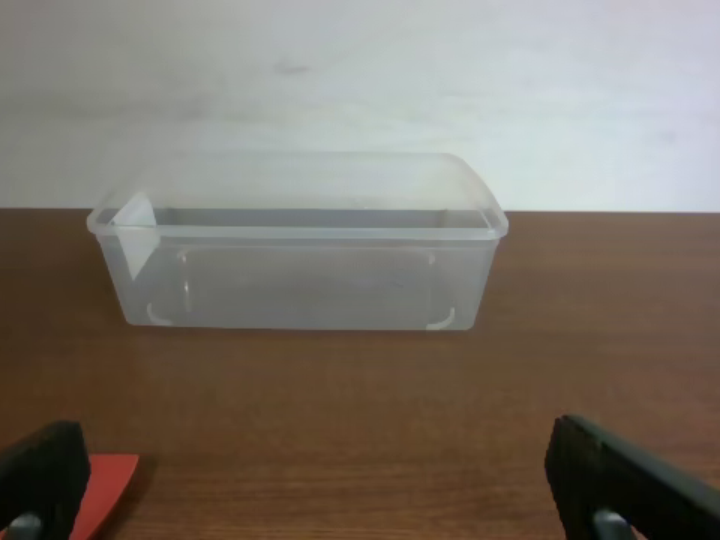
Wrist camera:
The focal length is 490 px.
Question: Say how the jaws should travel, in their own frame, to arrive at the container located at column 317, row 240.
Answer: left by 0.3 centimeters, down by 6.3 centimeters, forward by 25.6 centimeters

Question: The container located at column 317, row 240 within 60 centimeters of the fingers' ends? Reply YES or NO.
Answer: YES

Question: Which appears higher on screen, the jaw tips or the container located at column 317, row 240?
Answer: the container located at column 317, row 240

